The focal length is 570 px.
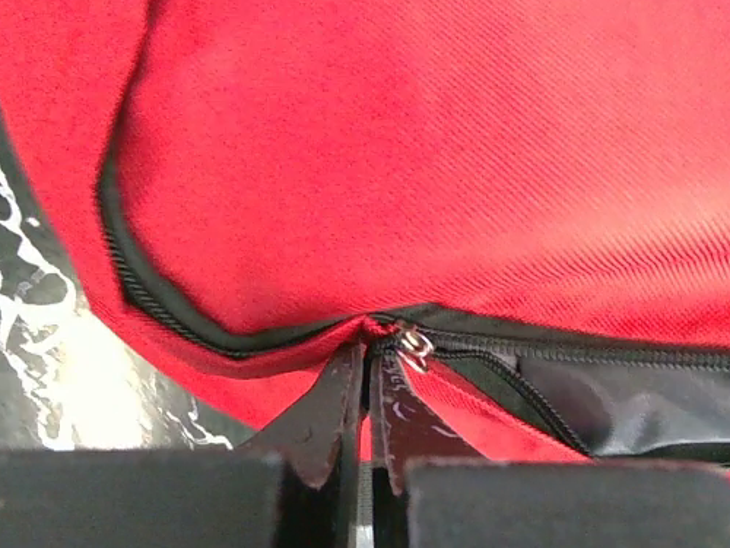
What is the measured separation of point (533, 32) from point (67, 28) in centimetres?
12.7

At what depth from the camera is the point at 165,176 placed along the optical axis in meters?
0.16

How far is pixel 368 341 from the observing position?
0.15 metres

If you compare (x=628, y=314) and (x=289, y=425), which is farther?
(x=628, y=314)

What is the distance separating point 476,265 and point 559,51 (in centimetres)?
5.4

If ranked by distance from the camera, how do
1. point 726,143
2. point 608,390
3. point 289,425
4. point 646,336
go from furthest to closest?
point 608,390 > point 646,336 > point 726,143 > point 289,425

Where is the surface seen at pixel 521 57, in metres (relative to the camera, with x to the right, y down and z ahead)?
(0.037, -0.051, 0.135)

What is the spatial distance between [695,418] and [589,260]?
0.15 metres

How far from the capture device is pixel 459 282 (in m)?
0.14

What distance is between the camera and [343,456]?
79mm

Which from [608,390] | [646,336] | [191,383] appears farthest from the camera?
[608,390]

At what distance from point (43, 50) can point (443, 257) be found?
5.01 inches

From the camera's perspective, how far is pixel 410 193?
5.58 inches

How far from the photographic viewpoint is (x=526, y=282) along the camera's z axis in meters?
0.14

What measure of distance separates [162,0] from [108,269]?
79 millimetres

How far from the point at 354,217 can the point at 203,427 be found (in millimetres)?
118

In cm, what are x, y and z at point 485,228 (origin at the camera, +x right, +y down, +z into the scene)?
(2.9, -1.1, 13.8)

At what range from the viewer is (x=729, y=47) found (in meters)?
0.14

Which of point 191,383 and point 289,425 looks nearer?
point 289,425

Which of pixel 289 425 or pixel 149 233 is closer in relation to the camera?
pixel 289 425

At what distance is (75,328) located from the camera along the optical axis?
206mm

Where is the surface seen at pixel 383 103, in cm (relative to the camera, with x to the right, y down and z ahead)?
(0.5, -4.3, 14.4)

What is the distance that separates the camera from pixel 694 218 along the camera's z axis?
13.3 cm
